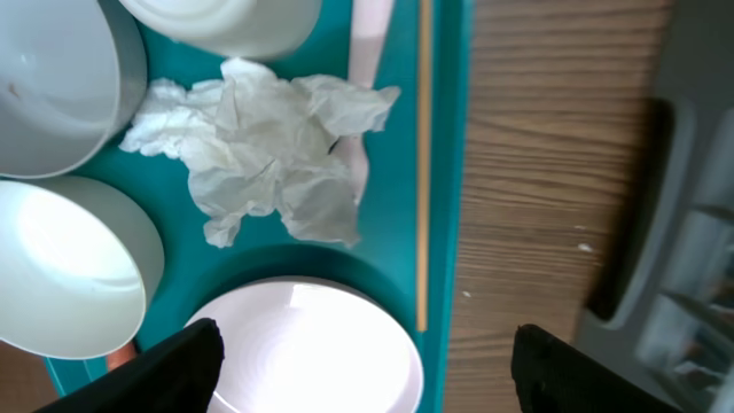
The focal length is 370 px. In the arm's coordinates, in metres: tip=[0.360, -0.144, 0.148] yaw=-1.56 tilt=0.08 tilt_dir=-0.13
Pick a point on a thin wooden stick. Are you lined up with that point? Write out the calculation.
Thin wooden stick: pixel (427, 116)
Where the gripper would land: (364, 178)
Gap right in the image ≈ 0.036 m
Gap up in the image ≈ 0.037 m
Image right, in the arm's axes = (cos(yaw), sin(yaw)) = (cos(-1.56), sin(-1.56)) = (0.011, -1.000)
Image up, in the arm's axes = (-sin(yaw), cos(yaw)) = (1.000, 0.011)
Move = gap right × image right + gap up × image up = 0.036 × (0.011, -1.000) + 0.037 × (1.000, 0.011) = (0.037, -0.036) m
Target = tip + move = (0.360, -0.144) + (0.037, -0.036) = (0.397, -0.180) m
Length of the move = √(0.037² + (-0.036)²) = 0.052 m
Lined up (within 0.02 m)? 0.052 ≥ 0.02, so no
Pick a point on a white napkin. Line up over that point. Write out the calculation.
White napkin: pixel (250, 127)
Where the gripper would land: (364, 178)
Gap right in the image ≈ -0.058 m
Gap up in the image ≈ 0.035 m
Image right, in the arm's axes = (cos(yaw), sin(yaw)) = (cos(-1.56), sin(-1.56)) = (0.011, -1.000)
Image up, in the arm's axes = (-sin(yaw), cos(yaw)) = (1.000, 0.011)
Move = gap right × image right + gap up × image up = -0.058 × (0.011, -1.000) + 0.035 × (1.000, 0.011) = (0.034, 0.058) m
Target = tip + move = (0.360, -0.144) + (0.034, 0.058) = (0.394, -0.086) m
Length of the move = √(0.034² + 0.058²) = 0.067 m
Lined up before moving (within 0.02 m)? 0.067 ≥ 0.02, so no
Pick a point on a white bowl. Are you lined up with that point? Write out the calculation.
White bowl: pixel (80, 240)
Where the gripper would land: (364, 178)
Gap right in the image ≈ -0.193 m
Gap up in the image ≈ -0.047 m
Image right, in the arm's axes = (cos(yaw), sin(yaw)) = (cos(-1.56), sin(-1.56)) = (0.011, -1.000)
Image up, in the arm's axes = (-sin(yaw), cos(yaw)) = (1.000, 0.011)
Move = gap right × image right + gap up × image up = -0.193 × (0.011, -1.000) + (-0.047) × (1.000, 0.011) = (-0.049, 0.192) m
Target = tip + move = (0.360, -0.144) + (-0.049, 0.192) = (0.311, 0.048) m
Length of the move = √((-0.049)² + 0.192²) = 0.198 m
Lined up (within 0.02 m)? 0.198 ≥ 0.02, so no
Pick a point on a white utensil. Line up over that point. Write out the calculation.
White utensil: pixel (360, 47)
Where the gripper would land: (364, 178)
Gap right in the image ≈ -0.002 m
Gap up in the image ≈ 0.074 m
Image right, in the arm's axes = (cos(yaw), sin(yaw)) = (cos(-1.56), sin(-1.56)) = (0.011, -1.000)
Image up, in the arm's axes = (-sin(yaw), cos(yaw)) = (1.000, 0.011)
Move = gap right × image right + gap up × image up = -0.002 × (0.011, -1.000) + 0.074 × (1.000, 0.011) = (0.074, 0.003) m
Target = tip + move = (0.360, -0.144) + (0.074, 0.003) = (0.434, -0.141) m
Length of the move = √(0.074² + 0.003²) = 0.074 m
Lined up before moving (within 0.02 m)? 0.074 ≥ 0.02, so no
